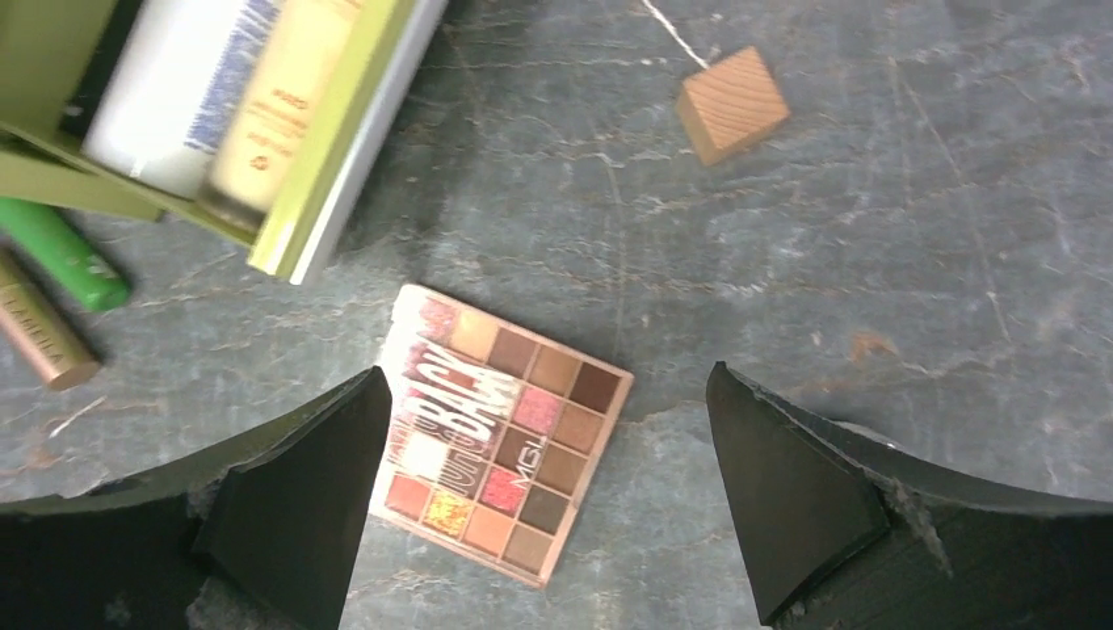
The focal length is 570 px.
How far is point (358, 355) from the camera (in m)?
0.26
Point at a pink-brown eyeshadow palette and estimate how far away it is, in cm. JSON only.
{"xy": [508, 400], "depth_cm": 24.4}
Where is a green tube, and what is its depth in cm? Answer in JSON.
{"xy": [33, 223], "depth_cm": 25.3}
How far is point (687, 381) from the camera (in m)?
0.25
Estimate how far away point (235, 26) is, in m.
0.21
